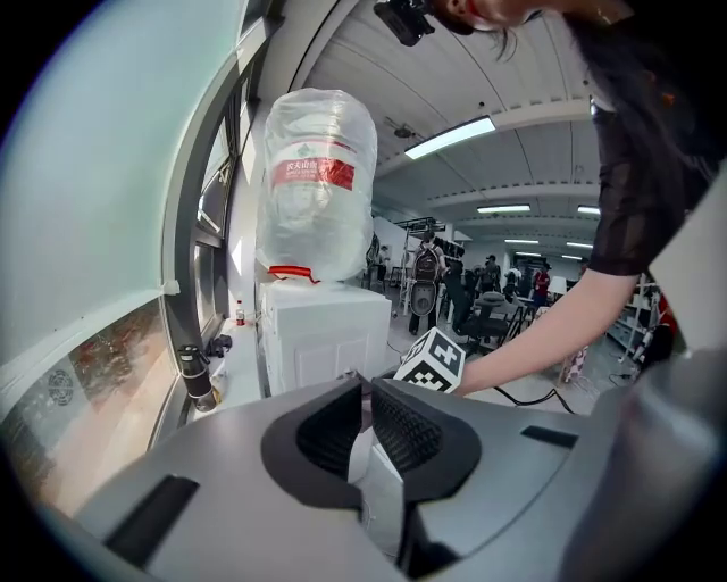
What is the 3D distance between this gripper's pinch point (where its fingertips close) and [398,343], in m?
2.154

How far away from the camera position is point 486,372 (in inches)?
8.84

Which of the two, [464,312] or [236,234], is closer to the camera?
[236,234]

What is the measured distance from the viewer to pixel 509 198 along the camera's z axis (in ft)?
8.781

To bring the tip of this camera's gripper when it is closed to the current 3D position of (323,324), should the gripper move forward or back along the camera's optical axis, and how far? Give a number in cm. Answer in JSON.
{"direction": "forward", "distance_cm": 20.4}

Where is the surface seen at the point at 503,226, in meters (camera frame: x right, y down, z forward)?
(4.028, -1.916, 4.071)

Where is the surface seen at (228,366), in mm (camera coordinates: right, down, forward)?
(-703, 383, 705)

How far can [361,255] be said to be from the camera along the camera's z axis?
418 mm

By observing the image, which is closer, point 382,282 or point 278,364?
point 278,364

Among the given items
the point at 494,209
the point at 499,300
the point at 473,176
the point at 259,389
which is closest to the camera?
the point at 259,389

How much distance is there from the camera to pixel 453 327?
1874 mm

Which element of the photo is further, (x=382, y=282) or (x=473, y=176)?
(x=382, y=282)

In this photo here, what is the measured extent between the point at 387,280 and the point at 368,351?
4205mm

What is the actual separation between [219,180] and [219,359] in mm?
1445

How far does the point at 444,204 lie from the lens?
3.711 meters

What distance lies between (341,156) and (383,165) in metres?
3.205

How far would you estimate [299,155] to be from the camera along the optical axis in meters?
0.278

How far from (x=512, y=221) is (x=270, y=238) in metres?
5.680

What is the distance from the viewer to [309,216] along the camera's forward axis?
1.000ft

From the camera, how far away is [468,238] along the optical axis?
4.894 meters

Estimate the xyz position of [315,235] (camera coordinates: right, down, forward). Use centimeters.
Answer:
(-9.9, -11.0, 32.0)

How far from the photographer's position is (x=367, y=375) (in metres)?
0.425

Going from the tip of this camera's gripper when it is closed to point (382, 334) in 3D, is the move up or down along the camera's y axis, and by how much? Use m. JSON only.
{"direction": "down", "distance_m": 0.055}

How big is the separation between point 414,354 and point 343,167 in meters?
0.366

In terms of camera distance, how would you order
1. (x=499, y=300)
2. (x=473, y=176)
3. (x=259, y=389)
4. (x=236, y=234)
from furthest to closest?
(x=473, y=176)
(x=499, y=300)
(x=236, y=234)
(x=259, y=389)

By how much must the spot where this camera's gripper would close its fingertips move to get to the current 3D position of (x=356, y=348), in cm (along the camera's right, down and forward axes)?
(-3.1, 7.5, 27.0)

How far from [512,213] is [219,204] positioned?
579.1 cm
